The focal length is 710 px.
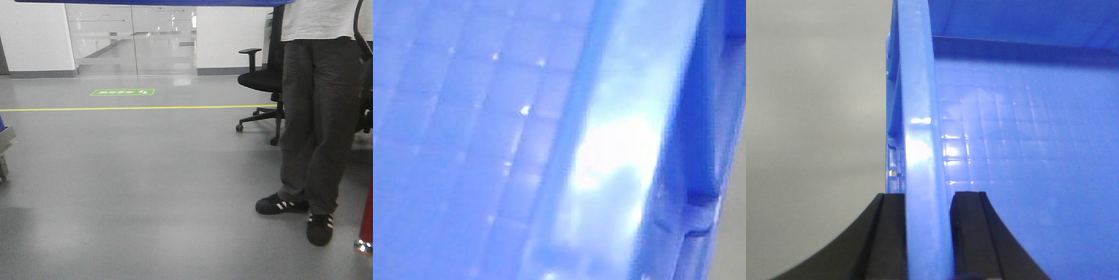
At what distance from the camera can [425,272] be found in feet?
0.847

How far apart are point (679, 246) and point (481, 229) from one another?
0.275 feet

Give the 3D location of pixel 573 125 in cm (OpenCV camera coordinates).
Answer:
(0.3, -0.3, 14.8)

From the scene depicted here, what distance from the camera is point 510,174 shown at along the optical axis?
0.995 feet

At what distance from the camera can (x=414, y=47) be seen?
307 millimetres

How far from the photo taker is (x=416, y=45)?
307mm

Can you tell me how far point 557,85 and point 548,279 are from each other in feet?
0.702

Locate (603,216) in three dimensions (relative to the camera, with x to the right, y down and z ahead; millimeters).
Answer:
(8, 15, 136)

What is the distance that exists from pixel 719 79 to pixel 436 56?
120 mm

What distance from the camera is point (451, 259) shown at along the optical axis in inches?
10.26

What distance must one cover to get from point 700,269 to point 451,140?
0.118 metres

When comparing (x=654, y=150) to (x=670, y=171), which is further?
(x=670, y=171)

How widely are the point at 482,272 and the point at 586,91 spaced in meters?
0.163

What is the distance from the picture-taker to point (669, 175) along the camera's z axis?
28.5 cm

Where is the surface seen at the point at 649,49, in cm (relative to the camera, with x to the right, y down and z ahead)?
(2.0, -2.0, 15.9)

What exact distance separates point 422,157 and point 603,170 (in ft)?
0.500

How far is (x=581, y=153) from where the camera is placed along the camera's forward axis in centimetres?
14.4

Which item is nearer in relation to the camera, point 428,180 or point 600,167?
point 600,167

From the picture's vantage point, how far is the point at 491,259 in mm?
301

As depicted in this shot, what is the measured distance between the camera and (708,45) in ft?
0.660

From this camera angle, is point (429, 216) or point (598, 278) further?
point (429, 216)
